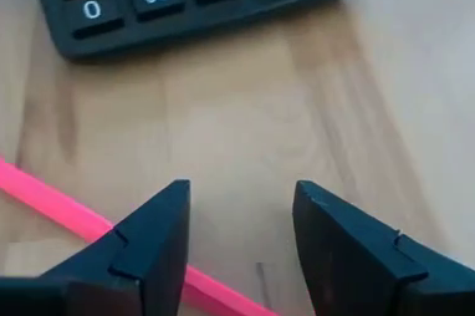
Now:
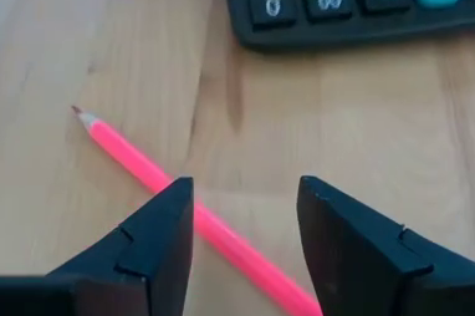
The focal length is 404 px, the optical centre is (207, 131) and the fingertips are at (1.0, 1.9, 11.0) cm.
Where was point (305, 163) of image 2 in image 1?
[157, 177]
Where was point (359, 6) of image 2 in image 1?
out of view
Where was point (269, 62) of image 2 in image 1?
[104, 74]
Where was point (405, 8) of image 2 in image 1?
out of view
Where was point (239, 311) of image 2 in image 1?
out of view
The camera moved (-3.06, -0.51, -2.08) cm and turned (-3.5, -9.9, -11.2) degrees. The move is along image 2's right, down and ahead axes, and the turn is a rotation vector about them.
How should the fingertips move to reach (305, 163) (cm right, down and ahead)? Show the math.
Same point in image 1: (157, 177)
Lens distortion: small
Corrected for the turn = (157, 177) rotated by (3.5, 9.9, 11.2) degrees = (221, 148)
Shift in x = 221 - 305 = -84 px
Pixels from centre = 221 - 207 = 14 px
Depth = (focal length × move right - pixels from centre × move ahead) / shift = (404 × (-3.06) - 14 × (-2.08)) / (-84) = (-1236.24 - (-29.12)) / (-84) = -1207.12 / (-84) = 14.4 cm
Right of the camera = (x - centre x) × depth / focal length = (305 - 207) × 14.4 / 404 = 3.5 cm
Down from the camera = (y - centre y) × depth / focal length = (163 - 131) × 14.4 / 404 = 1.1 cm
Offset = (right, down, depth) - fingertips = (3.5, 1.1, 14.4) - (1.0, 1.9, 11.0) = (2.5, -0.8, 3.4) cm
Between the fingers? no
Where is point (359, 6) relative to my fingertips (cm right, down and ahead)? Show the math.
Same point in image 1: out of view, so can't triangulate
Depth ≈ 15.7 cm
Right of the camera = (x - centre x) × depth / focal length = (359 - 207) × 15.7 / 404 = 5.9 cm
Down from the camera = (y - centre y) × depth / focal length = (6 - 131) × 15.7 / 404 = -4.9 cm
Offset = (right, down, depth) - fingertips = (5.9, -4.9, 15.7) - (1.0, 1.9, 11.0) = (4.9, -6.8, 4.7) cm
Between the fingers? no
